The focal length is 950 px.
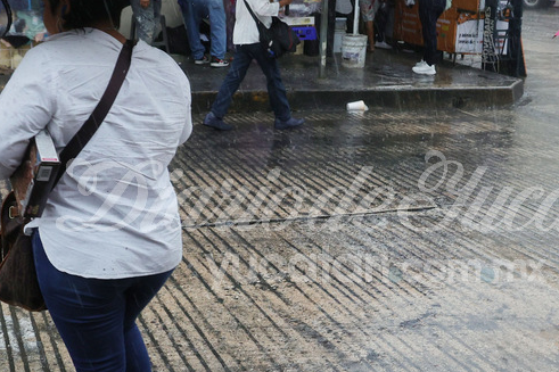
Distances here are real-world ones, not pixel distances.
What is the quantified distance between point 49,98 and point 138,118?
10.4 inches

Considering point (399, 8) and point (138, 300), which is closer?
point (138, 300)

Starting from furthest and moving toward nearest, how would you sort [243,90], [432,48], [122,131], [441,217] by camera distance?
[432,48] > [243,90] > [441,217] > [122,131]

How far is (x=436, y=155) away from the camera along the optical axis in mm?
8673

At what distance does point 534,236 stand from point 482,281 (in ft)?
3.49

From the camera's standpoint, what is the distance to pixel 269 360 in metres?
4.32

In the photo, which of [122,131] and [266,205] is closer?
[122,131]

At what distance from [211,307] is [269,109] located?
587 cm

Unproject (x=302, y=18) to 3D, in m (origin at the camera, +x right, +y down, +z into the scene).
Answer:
(0.32, -2.24, 12.83)

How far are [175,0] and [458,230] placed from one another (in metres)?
7.69

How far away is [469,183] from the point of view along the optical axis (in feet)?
25.0

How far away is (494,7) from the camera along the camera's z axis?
1306 cm

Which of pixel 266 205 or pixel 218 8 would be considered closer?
pixel 266 205

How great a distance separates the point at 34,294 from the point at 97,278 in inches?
13.1

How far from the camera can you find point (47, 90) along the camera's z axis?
2702mm

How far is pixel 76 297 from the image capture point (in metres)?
2.84

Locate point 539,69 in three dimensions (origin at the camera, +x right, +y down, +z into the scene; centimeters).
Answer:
(422, -189, 1516)

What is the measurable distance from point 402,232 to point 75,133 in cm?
380

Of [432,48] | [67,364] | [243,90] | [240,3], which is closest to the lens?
[67,364]

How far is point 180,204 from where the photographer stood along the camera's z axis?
6.88 m

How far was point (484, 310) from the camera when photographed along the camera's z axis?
4940 mm

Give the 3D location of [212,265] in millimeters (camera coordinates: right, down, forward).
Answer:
(-384, 465, 5566)

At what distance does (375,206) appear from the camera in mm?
6874
